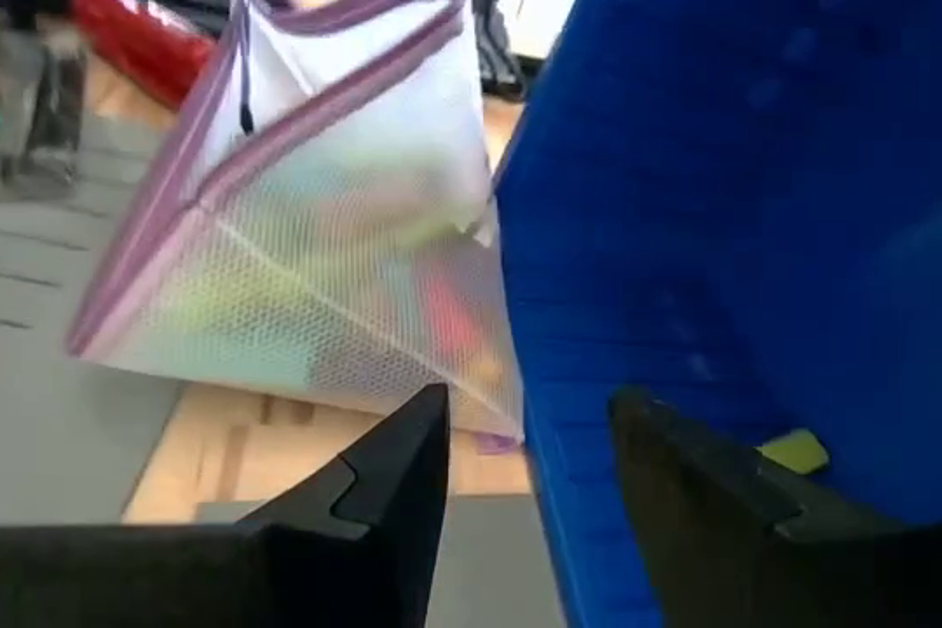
Relative to my fingertips, how far to the side is the purple-pink zipper near (391, 67)? Use a full sentence.
The arm's lateral step to align the jaws with the purple-pink zipper near (391, 67) is 0.054 metres to the left.

How much approach distance remains between the fingertips and the purple-pink zipper near (391, 67)? Use a full sentence.
The along-axis distance from the fingertips to the purple-pink zipper near (391, 67) works out to 0.195 metres.

